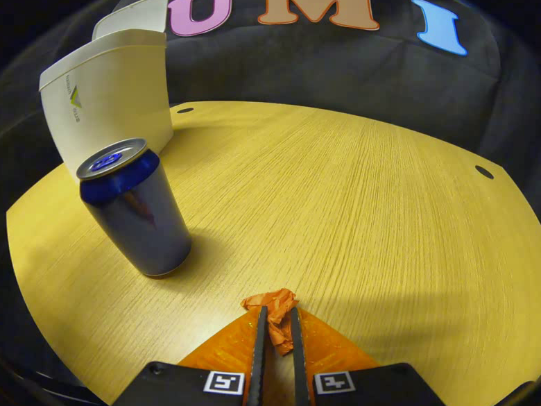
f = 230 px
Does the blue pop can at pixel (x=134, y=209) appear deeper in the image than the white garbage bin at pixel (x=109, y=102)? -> No
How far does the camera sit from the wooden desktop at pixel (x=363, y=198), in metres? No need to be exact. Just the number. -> 0.25
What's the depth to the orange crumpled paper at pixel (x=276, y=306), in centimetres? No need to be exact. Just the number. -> 13
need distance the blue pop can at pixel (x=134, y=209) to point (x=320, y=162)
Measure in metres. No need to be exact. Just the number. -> 0.26
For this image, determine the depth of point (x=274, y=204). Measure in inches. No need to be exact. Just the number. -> 10
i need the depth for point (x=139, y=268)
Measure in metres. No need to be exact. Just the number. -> 0.16
